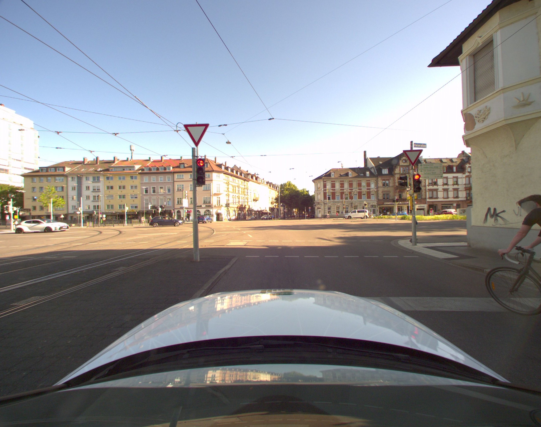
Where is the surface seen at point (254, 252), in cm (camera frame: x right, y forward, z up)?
(-77, 779, -152)

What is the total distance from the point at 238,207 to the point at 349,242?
199ft

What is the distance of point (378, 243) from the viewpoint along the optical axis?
9756 millimetres

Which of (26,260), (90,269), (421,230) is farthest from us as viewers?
(421,230)

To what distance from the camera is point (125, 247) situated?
9.45m

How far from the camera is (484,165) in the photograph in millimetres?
7053

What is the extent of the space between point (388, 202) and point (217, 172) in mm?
48433

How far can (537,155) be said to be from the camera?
562 centimetres

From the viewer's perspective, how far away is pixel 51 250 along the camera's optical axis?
350 inches

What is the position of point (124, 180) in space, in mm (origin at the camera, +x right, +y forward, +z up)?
(-43367, 58567, 9215)

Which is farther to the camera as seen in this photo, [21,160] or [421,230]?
[21,160]

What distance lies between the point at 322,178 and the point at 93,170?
219ft

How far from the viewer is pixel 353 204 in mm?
57319

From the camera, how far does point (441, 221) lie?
24.5m

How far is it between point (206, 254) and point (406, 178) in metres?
8.97

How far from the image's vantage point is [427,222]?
948 inches

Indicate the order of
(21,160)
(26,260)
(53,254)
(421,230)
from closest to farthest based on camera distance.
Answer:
(26,260), (53,254), (421,230), (21,160)

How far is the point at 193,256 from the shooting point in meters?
7.05

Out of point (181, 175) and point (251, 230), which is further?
point (181, 175)

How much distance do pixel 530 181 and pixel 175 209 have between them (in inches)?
2499

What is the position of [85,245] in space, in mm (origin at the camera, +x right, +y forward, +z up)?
(-9626, 10297, -1674)

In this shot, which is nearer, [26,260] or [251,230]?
[26,260]

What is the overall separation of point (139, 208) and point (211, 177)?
74.7 feet
